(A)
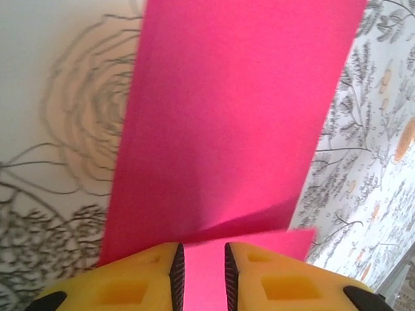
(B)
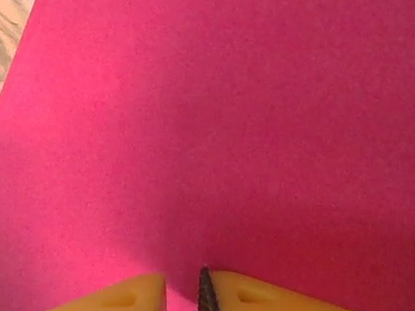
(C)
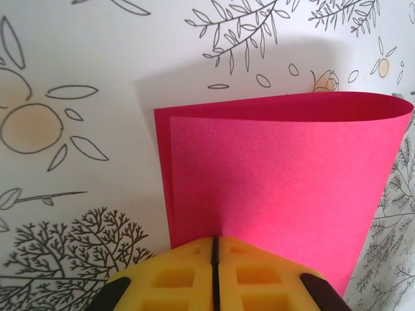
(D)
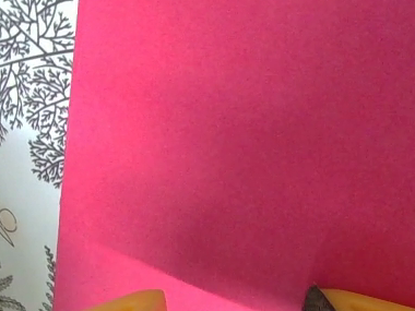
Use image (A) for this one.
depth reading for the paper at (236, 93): 93 millimeters
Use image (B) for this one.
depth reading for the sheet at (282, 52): 71 millimeters
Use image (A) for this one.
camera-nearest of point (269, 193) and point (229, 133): Point (229, 133)
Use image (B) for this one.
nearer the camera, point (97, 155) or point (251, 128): Point (251, 128)
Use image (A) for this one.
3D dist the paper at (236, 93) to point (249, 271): 50 millimeters
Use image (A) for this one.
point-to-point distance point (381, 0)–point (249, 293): 141 millimeters
